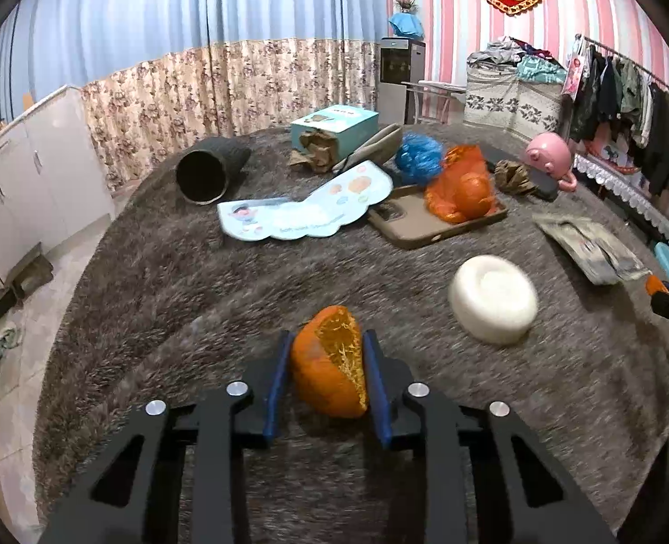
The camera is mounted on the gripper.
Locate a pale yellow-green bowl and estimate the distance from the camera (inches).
I can't tell, because I don't see any pale yellow-green bowl.
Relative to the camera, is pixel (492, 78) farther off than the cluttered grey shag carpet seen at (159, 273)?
Yep.
